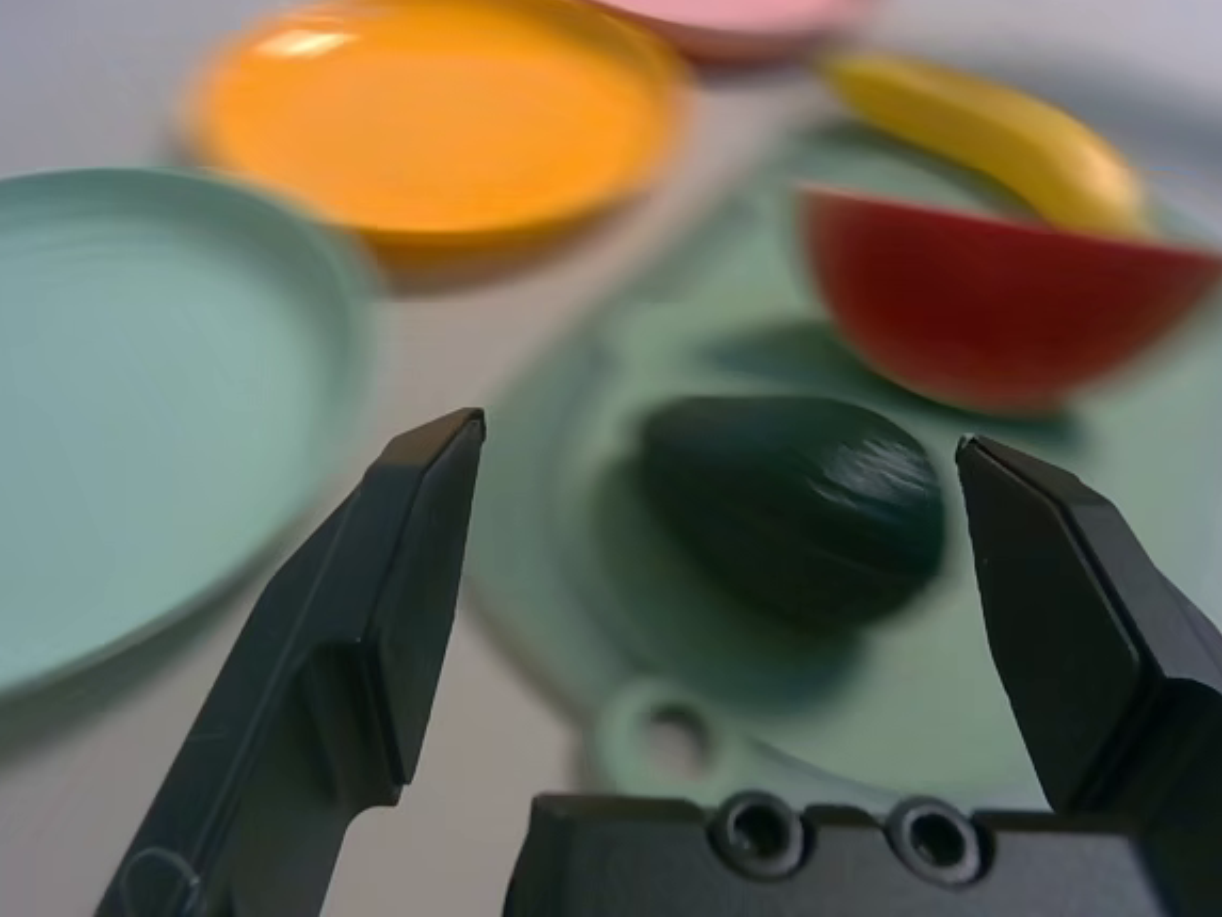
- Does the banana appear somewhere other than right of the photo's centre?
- no
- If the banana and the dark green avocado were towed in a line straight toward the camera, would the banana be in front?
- no
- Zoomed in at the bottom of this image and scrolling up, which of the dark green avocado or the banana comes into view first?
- the dark green avocado
